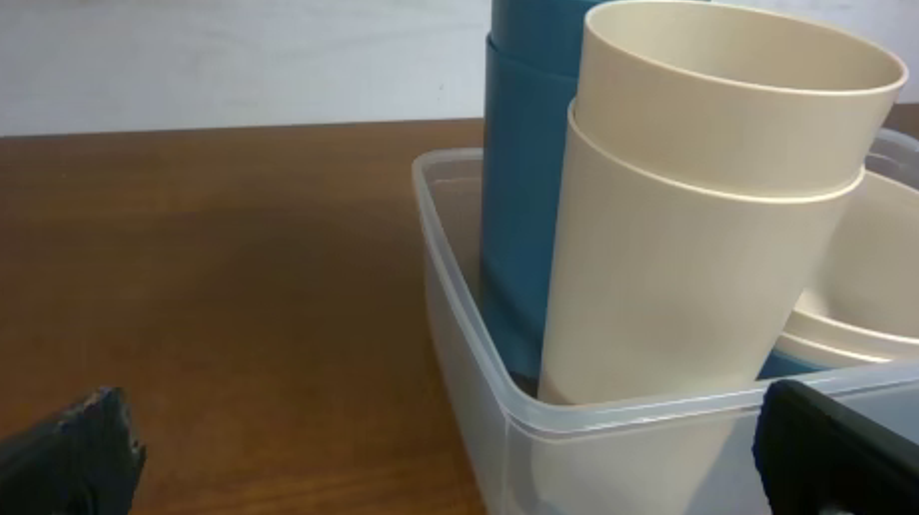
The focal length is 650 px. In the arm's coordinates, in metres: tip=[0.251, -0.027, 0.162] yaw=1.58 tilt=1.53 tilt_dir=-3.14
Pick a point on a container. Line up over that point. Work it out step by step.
Container: pixel (614, 426)
Where the gripper would land: below the picture
Gap right in the picture ≈ 0.057 m
Gap up in the picture ≈ 0.078 m
Picture right, in the arm's axes = (cos(yaw), sin(yaw)) = (cos(1.58), sin(1.58)) = (-0.009, 1.000)
Picture up, in the arm's axes = (-sin(yaw), cos(yaw)) = (-1.000, -0.009)
Move = gap right * picture right + gap up * picture up = 0.057 * (-0.009, 1.000) + 0.078 * (-1.000, -0.009) = (-0.079, 0.056) m
Target = tip + move = (0.251, -0.027) + (-0.079, 0.056) = (0.172, 0.029) m
Distance to move = sqrt((-0.079)^2 + 0.056^2) = 0.097 m
Lined up before the move (within 0.02 m)? 0.097 >= 0.02, so no
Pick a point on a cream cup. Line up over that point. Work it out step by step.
Cream cup: pixel (714, 208)
Where the gripper would land: below the picture
Gap right in the picture ≈ 0.073 m
Gap up in the picture ≈ 0.086 m
Picture right, in the arm's axes = (cos(yaw), sin(yaw)) = (cos(1.58), sin(1.58)) = (-0.009, 1.000)
Picture up, in the arm's axes = (-sin(yaw), cos(yaw)) = (-1.000, -0.009)
Move = gap right * picture right + gap up * picture up = 0.073 * (-0.009, 1.000) + 0.086 * (-1.000, -0.009) = (-0.087, 0.072) m
Target = tip + move = (0.251, -0.027) + (-0.087, 0.072) = (0.164, 0.045) m
Distance to move = sqrt((-0.087)^2 + 0.072^2) = 0.113 m
Lined up before the move (within 0.02 m)? 0.113 >= 0.02, so no
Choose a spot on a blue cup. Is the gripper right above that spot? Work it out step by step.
Blue cup: pixel (524, 128)
Where the gripper would land: below the picture
Gap right in the picture ≈ 0.033 m
Gap up in the picture ≈ 0.186 m
Picture right, in the arm's axes = (cos(yaw), sin(yaw)) = (cos(1.58), sin(1.58)) = (-0.009, 1.000)
Picture up, in the arm's axes = (-sin(yaw), cos(yaw)) = (-1.000, -0.009)
Move = gap right * picture right + gap up * picture up = 0.033 * (-0.009, 1.000) + 0.186 * (-1.000, -0.009) = (-0.186, 0.031) m
Target = tip + move = (0.251, -0.027) + (-0.186, 0.031) = (0.065, 0.004) m
Distance to move = sqrt((-0.186)^2 + 0.031^2) = 0.189 m
Lined up (within 0.02 m)? 0.189 >= 0.02, so no
